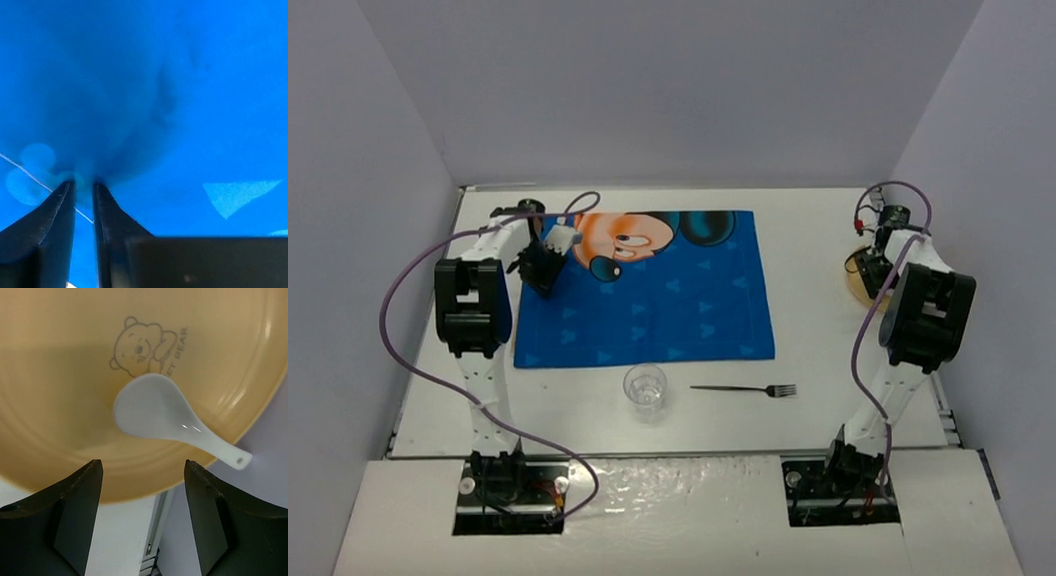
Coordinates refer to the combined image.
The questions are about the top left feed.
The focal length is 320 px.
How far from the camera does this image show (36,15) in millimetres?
93

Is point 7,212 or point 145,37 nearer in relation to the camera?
point 145,37

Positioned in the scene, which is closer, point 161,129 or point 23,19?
point 23,19

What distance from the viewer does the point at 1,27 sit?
0.09 meters

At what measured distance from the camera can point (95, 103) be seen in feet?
0.38

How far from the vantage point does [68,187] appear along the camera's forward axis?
0.433ft

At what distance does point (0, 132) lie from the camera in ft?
0.39

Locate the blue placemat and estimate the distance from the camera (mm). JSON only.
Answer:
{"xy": [244, 74], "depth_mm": 119}

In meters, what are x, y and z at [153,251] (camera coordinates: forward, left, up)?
(0.039, -0.001, -0.013)

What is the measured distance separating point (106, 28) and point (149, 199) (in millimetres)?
85

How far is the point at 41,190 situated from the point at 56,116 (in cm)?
4.2

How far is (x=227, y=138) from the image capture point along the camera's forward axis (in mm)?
136

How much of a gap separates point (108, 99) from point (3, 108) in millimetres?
39

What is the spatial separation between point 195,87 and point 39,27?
0.188 feet

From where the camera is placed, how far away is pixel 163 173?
14.4cm

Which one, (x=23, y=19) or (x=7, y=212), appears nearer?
(x=23, y=19)

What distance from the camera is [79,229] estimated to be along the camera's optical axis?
16.3cm

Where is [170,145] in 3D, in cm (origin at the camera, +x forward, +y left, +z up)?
(13.4, -1.0, -0.1)
